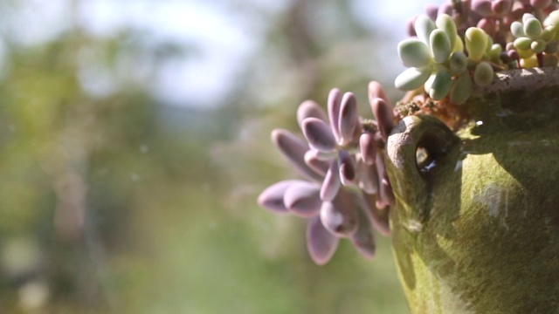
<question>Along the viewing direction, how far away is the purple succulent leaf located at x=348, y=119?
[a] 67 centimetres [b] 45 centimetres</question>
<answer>b</answer>
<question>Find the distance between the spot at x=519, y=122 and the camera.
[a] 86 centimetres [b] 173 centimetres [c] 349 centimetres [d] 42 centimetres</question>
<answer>d</answer>
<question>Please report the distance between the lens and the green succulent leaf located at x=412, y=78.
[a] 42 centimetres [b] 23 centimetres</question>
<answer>a</answer>
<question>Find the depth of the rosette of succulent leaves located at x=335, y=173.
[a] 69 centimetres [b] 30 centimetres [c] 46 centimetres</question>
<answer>c</answer>
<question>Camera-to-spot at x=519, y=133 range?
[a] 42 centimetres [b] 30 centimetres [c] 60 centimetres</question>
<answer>a</answer>
